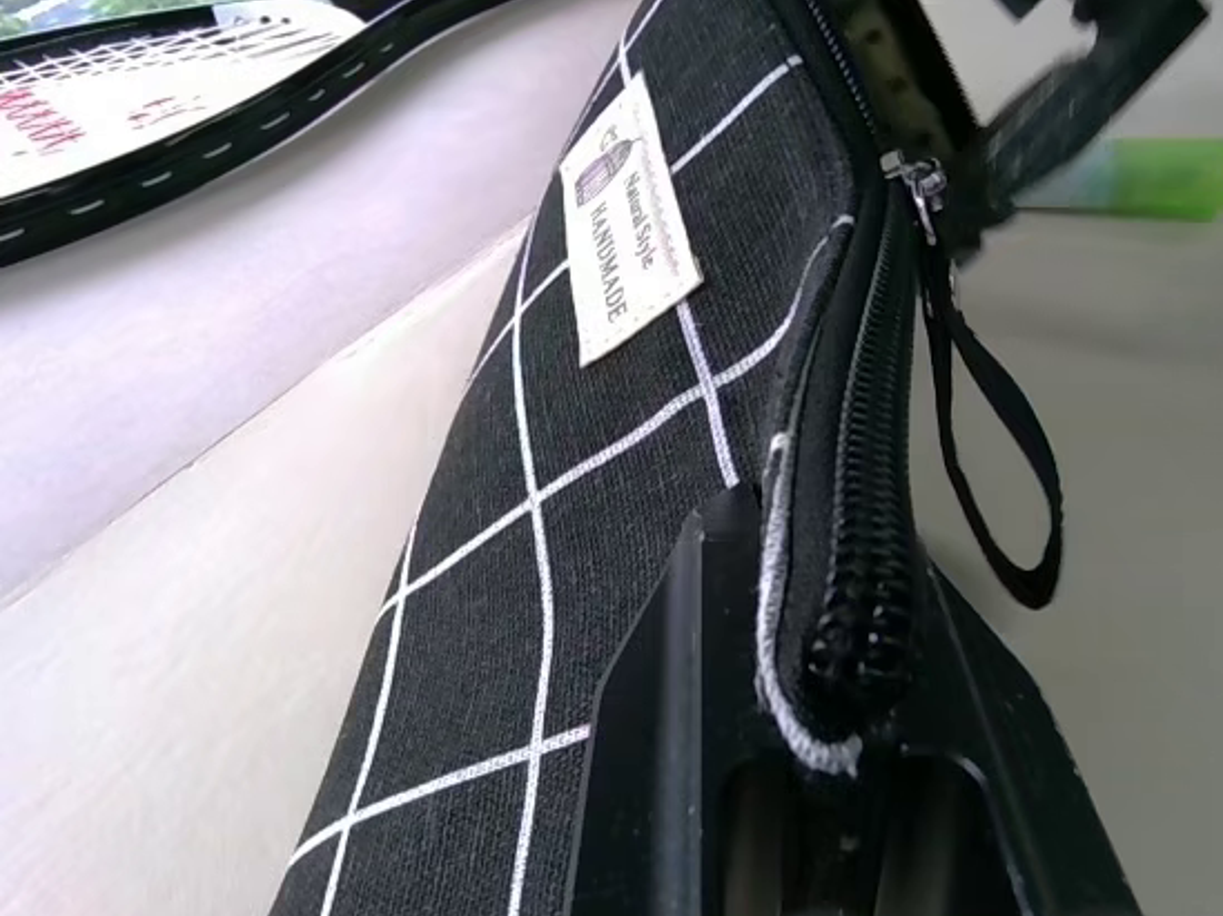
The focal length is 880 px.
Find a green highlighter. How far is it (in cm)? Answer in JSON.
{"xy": [1126, 177], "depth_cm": 25.6}
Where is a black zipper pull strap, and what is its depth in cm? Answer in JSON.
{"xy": [1032, 585], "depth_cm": 16.0}
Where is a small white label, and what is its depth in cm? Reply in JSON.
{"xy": [631, 255], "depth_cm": 15.0}
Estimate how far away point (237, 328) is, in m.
0.230
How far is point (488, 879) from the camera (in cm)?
10.8
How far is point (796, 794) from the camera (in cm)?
6.2
